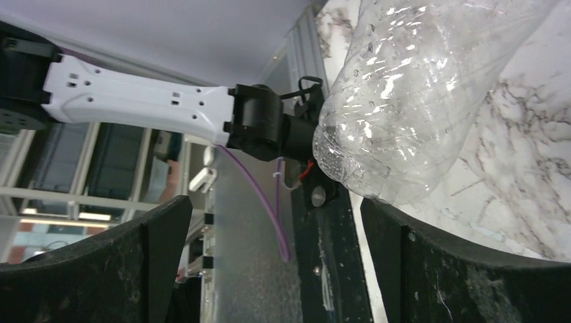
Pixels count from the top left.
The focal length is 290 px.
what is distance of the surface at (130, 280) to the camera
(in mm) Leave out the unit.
91
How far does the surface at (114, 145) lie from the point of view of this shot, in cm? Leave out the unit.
193.6
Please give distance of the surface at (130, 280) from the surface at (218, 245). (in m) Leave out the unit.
0.684
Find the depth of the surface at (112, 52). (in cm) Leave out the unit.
60.7
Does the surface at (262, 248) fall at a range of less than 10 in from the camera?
No.
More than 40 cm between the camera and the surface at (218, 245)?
Yes.
